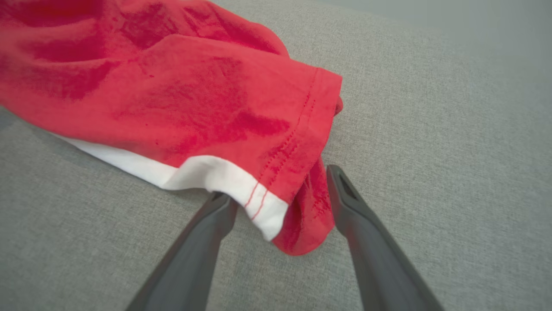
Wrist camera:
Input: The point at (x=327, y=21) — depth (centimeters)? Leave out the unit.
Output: 27.6
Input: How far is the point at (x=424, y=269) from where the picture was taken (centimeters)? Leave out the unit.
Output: 13.1
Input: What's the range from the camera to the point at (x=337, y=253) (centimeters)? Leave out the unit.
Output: 13.3
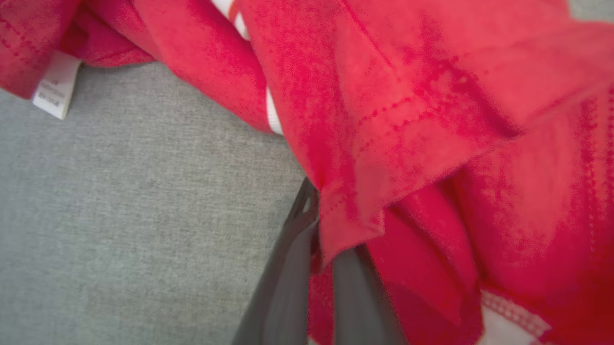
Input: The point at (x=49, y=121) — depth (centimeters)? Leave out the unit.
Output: 11.8
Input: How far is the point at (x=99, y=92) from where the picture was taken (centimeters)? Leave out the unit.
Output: 11.5
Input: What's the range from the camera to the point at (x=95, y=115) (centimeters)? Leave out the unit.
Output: 11.4
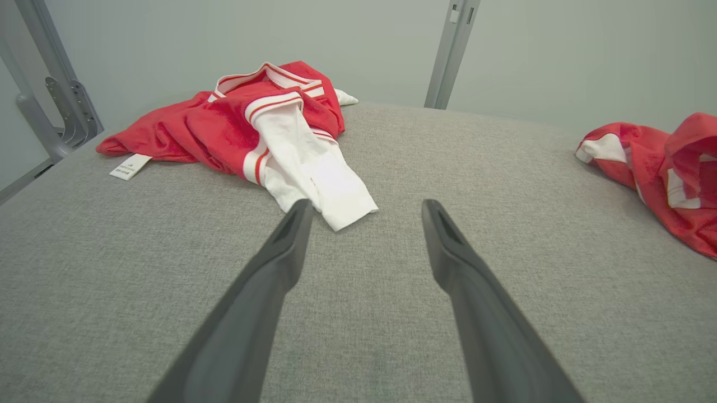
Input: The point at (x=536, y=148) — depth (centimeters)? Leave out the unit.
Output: 36.4
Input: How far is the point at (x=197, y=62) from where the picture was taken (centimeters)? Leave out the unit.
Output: 70.2
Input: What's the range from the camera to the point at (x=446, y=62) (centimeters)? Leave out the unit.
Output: 71.4
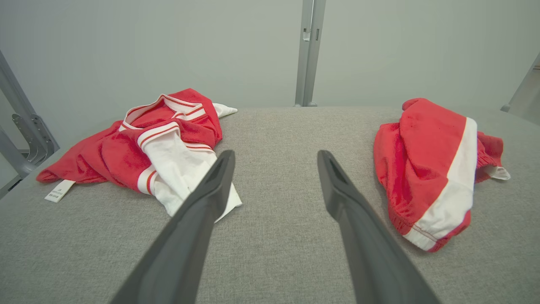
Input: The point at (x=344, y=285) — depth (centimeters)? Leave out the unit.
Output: 17.8
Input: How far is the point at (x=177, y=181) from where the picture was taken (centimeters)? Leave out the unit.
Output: 23.0
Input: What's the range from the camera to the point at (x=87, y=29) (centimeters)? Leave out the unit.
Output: 60.0
